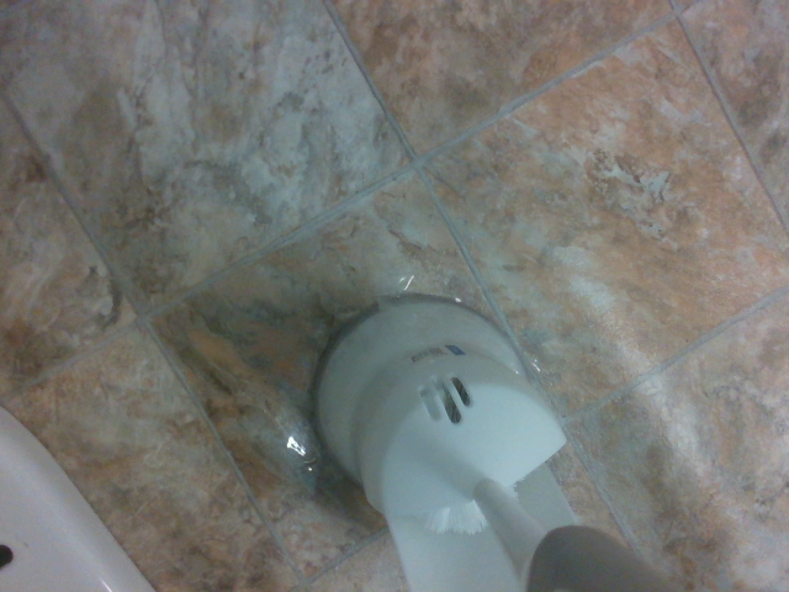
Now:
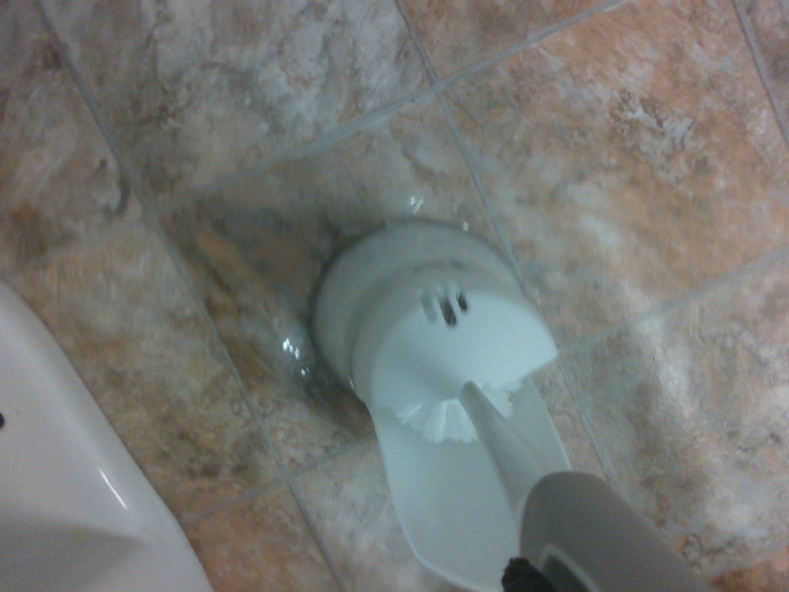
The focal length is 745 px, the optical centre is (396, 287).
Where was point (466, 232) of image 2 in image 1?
[459, 304]
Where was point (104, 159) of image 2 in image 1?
[93, 266]
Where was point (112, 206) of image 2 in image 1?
[105, 314]
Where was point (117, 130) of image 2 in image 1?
[104, 237]
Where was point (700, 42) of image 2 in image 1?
[669, 97]
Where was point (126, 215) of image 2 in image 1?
[119, 321]
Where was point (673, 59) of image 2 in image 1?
[644, 116]
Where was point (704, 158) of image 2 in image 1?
[684, 209]
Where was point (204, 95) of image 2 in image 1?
[187, 195]
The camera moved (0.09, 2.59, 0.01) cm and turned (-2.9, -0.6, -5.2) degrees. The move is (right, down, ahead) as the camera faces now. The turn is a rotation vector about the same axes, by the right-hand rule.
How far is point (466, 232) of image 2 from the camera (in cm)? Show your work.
Same point in image 1: (459, 304)
Lens distortion: small
With the camera's turn undone = (459, 304) rotated by (2.9, 0.6, 5.2) degrees = (467, 272)
Disparity in y = 272 - 232 = 40 px
Pixels from centre = 272 - 287 = -15 px
Depth = (focal length × move down - pixels from centre × move ahead) / disparity = (745 × 2.59 - (-15) × 0.01) / 40 = (1929.55 - (-0.15)) / 40 = 1929.7 / 40 = 48.2 cm
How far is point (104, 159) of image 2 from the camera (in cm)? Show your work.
Same point in image 1: (93, 266)
Lens distortion: small
With the camera's turn undone = (93, 266) rotated by (2.9, 0.6, 5.2) degrees = (106, 201)
Disparity in y = 201 - 159 = 42 px
Pixels from centre = 201 - 287 = -86 px
Depth = (focal length × move down - pixels from centre × move ahead) / disparity = (745 × 2.59 - (-86) × 0.01) / 42 = (1929.55 - (-0.86)) / 42 = 1930.41 / 42 = 46.0 cm
